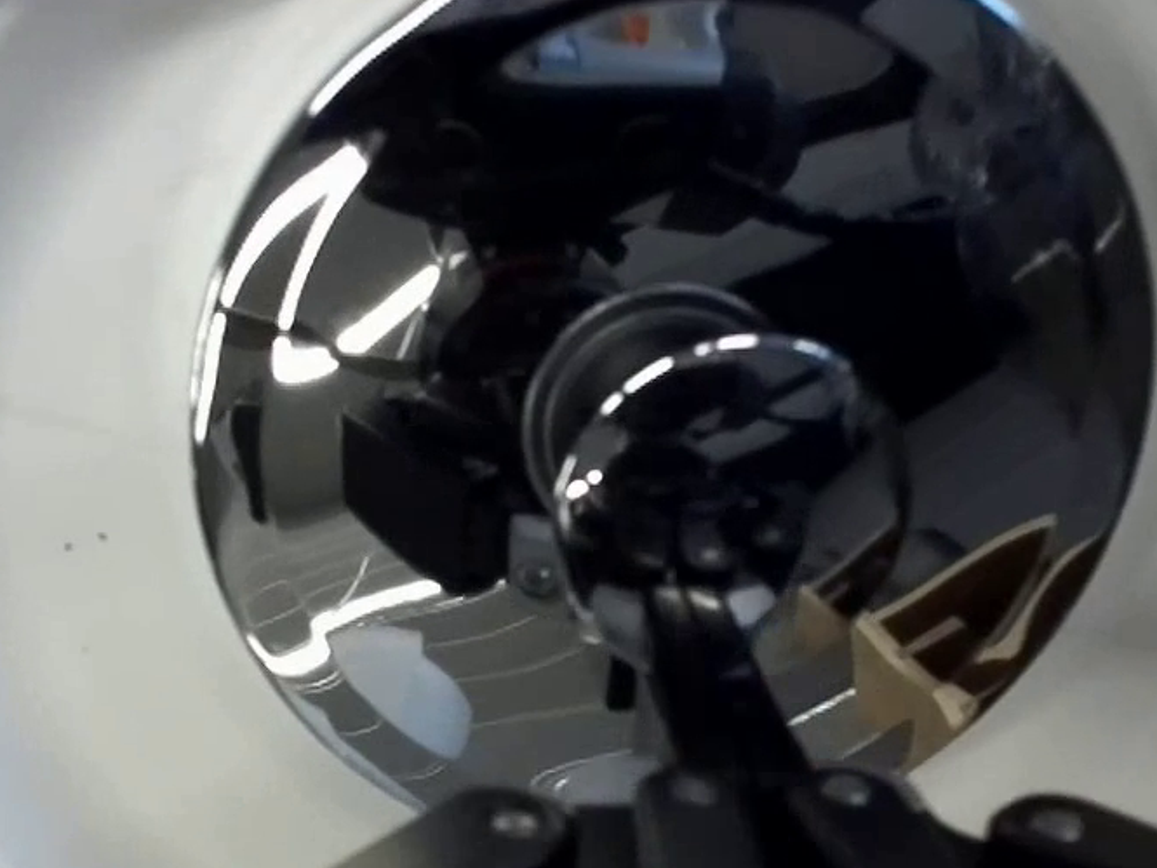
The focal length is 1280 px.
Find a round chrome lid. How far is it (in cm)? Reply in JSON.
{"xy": [635, 190], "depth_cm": 15.9}
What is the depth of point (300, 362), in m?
0.169
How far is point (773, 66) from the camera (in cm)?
15.4
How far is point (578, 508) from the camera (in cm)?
16.6
